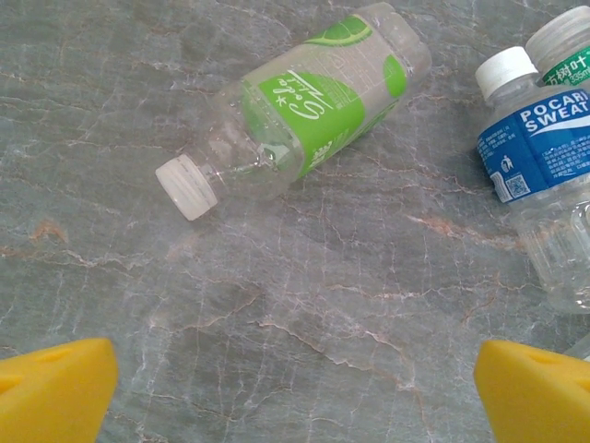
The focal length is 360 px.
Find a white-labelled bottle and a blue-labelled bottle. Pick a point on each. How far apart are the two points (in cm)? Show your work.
White-labelled bottle: pixel (283, 119), depth ≈ 17.7 cm
Blue-labelled bottle: pixel (533, 143), depth ≈ 19.8 cm
Difference across the image ≈ 13.8 cm
Depth difference = 19.8 − 17.7 = 2.1 cm
Straight-line distance = √(difference across the image² + depth difference²) = √(13.8² + 2.1²) = 14.0 cm
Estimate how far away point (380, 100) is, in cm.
19.3
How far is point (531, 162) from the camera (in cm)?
20.0
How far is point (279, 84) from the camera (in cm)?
18.0
